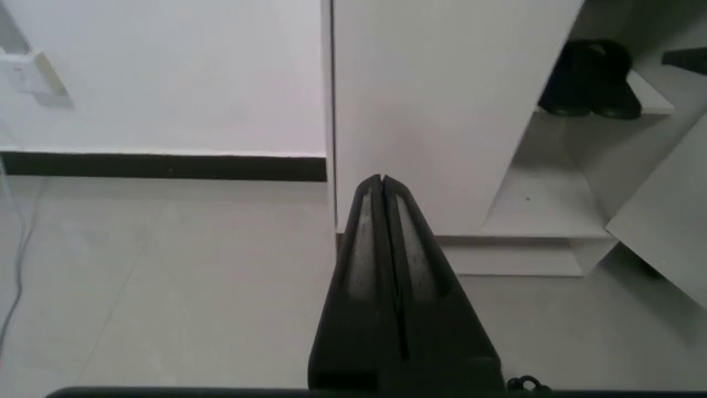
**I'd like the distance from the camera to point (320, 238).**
0.668 metres

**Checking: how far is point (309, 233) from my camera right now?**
0.674 metres

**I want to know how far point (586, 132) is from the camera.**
0.609 metres

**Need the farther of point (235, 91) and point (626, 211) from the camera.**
Point (235, 91)

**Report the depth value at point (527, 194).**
0.588 metres

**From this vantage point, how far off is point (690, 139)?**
0.409 metres

